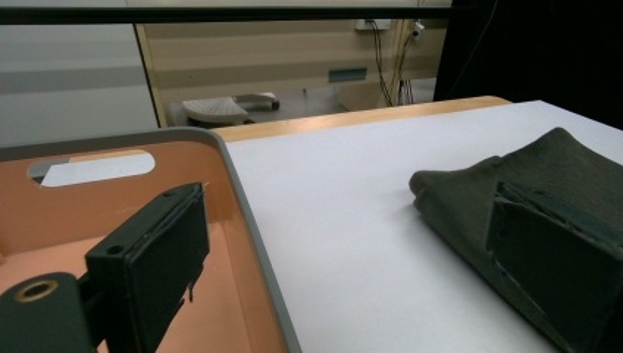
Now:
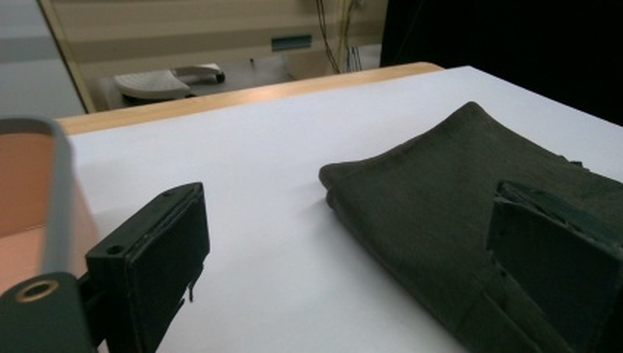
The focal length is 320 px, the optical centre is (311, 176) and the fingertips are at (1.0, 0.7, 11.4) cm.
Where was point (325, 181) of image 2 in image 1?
[417, 185]
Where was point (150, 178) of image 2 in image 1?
[258, 187]
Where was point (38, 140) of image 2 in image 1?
[199, 148]
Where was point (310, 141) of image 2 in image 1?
[392, 161]
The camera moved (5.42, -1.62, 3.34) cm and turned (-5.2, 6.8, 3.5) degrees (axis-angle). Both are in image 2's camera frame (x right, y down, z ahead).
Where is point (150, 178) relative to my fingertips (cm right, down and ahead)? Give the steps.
Same point in image 1: (258, 187)
Lens distortion: small
With the camera's turn undone = (258, 187) rotated by (5.2, -6.8, -3.5) degrees = (218, 162)
Disparity in x = 218 - 150 = 68 px
Pixels from centre = 218 - 311 = -93 px
Depth = (focal length * move right - pixels from centre * move ahead) / disparity = (320 * 5.42 - (-93) * 3.34) / 68 = (1734.4 - (-310.62)) / 68 = 2045.02 / 68 = 30.1 cm
Right of the camera = (x - centre x) * depth / focal length = (150 - 311) * 30.1 / 320 = -15.1 cm
Down from the camera = (y - centre y) * depth / focal length = (178 - 176) * 30.1 / 320 = 0.2 cm
From the fingertips = (right, down, depth) - fingertips = (-15.1, 0.2, 30.1) - (1.0, 0.7, 11.4) = (-16.1, -0.5, 18.7) cm
Between the fingers? no
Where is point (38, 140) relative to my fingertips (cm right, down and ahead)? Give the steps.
Same point in image 1: (199, 148)
Lens distortion: small
With the camera's turn undone = (199, 148) rotated by (5.2, -6.8, -3.5) degrees = (150, 125)
Disparity in x = 150 - 38 = 112 px
Pixels from centre = 150 - 311 = -161 px
Depth = (focal length * move right - pixels from centre * move ahead) / disparity = (320 * 5.42 - (-161) * 3.34) / 112 = (1734.4 - (-537.74)) / 112 = 2272.14 / 112 = 20.3 cm
Right of the camera: about -17.5 cm
Down from the camera: about -2.3 cm
From the fingertips = (right, down, depth) - fingertips = (-17.5, -2.3, 20.3) - (1.0, 0.7, 11.4) = (-18.5, -3.0, 8.9) cm
Between the fingers? no
